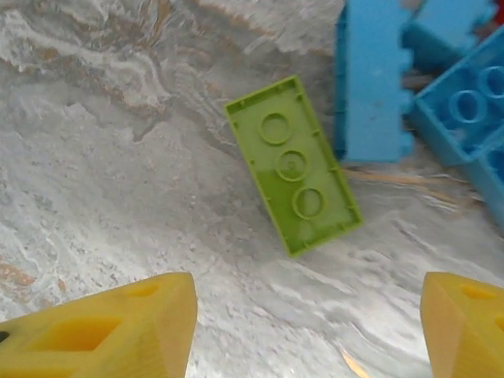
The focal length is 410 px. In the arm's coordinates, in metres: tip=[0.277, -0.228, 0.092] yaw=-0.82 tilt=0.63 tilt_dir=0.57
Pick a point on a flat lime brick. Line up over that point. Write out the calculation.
Flat lime brick: at (292, 165)
Spot straight below the gripper: (285, 260)
Offset right in the picture ≈ 0.002 m
Offset up in the picture ≈ 0.037 m
Picture right, in the arm's axes = (cos(yaw), sin(yaw)) = (cos(-0.82), sin(-0.82)) = (0.682, -0.731)
Picture up, in the arm's axes = (-sin(yaw), cos(yaw)) = (0.731, 0.682)
Move = offset right × picture right + offset up × picture up = 0.002 × (0.682, -0.731) + 0.037 × (0.731, 0.682) = (0.028, 0.024) m
New position = tip + move = (0.277, -0.228) + (0.028, 0.024) = (0.305, -0.204) m
Distance to move = √(0.028² + 0.024²) = 0.037 m
Lined up to begin with (within 0.02 m)? 0.037 ≥ 0.02, so no
